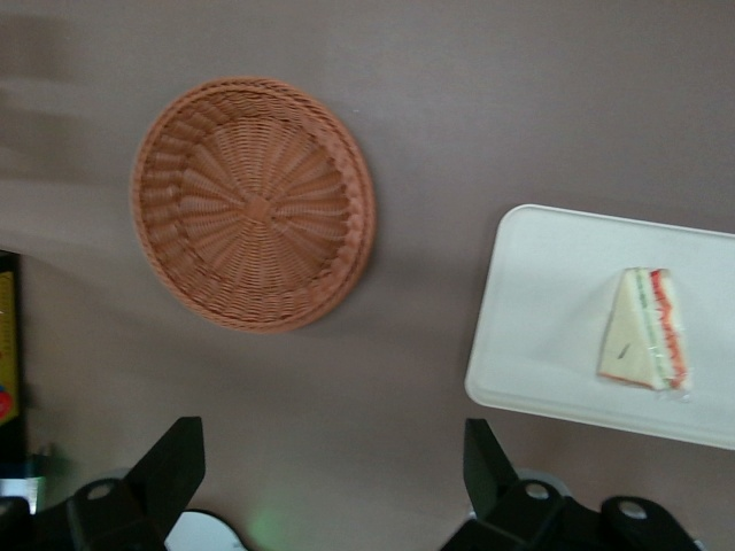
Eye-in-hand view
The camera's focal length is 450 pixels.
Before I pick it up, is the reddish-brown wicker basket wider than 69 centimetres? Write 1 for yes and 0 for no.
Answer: 0
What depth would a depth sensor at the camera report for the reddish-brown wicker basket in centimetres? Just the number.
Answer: 55.2
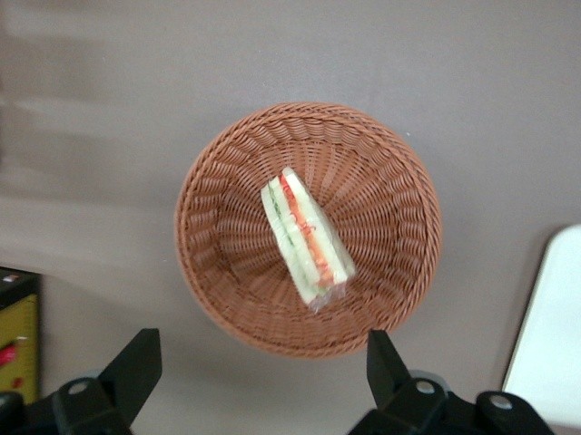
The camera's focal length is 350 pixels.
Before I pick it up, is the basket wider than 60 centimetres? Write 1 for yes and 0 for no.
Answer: 0
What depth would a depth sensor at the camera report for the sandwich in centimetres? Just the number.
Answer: 33.3
